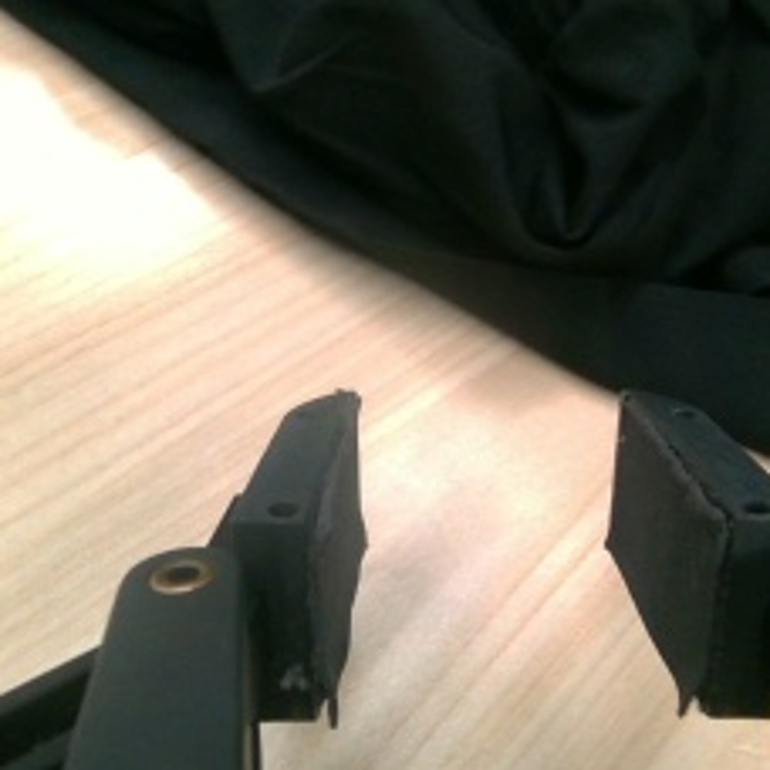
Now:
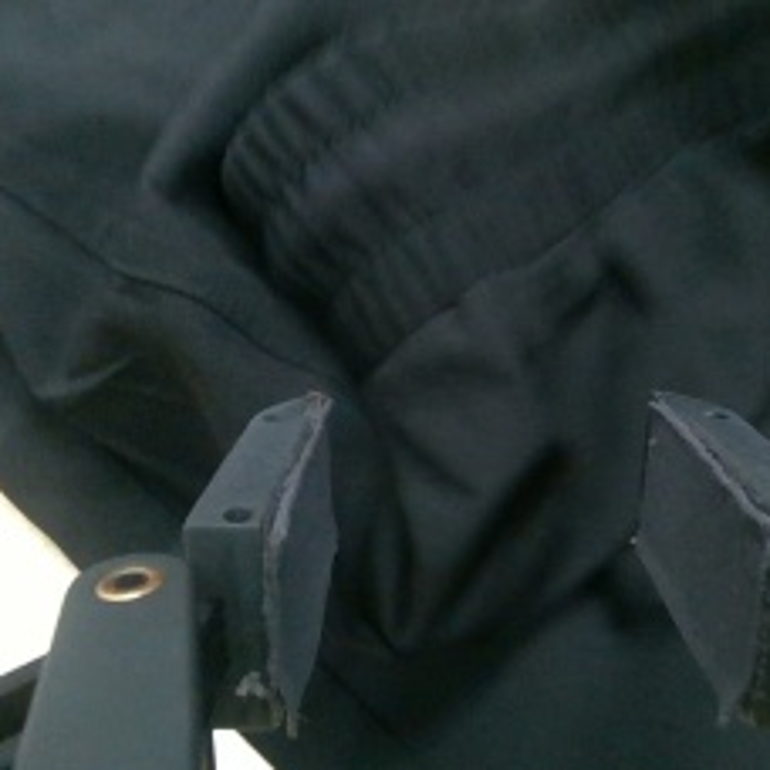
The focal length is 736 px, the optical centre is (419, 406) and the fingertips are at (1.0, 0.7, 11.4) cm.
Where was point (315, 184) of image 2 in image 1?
out of view
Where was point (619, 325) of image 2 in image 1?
[742, 54]
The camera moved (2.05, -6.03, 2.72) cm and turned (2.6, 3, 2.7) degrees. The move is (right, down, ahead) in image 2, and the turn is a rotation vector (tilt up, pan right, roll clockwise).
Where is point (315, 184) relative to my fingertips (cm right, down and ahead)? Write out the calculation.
Match in image 1: out of view, so can't triangulate
Estimated depth: about 15.3 cm
Right of the camera = (x - centre x) * depth / focal length = (315 - 419) * 15.3 / 736 = -2.2 cm
Down from the camera = (y - centre y) * depth / focal length = (184 - 406) * 15.3 / 736 = -4.6 cm
From the fingertips = (right, down, depth) - fingertips = (-2.2, -4.6, 15.3) - (1.0, 0.7, 11.4) = (-3.2, -5.3, 3.9) cm
Would the fingertips close on that exact spot? no
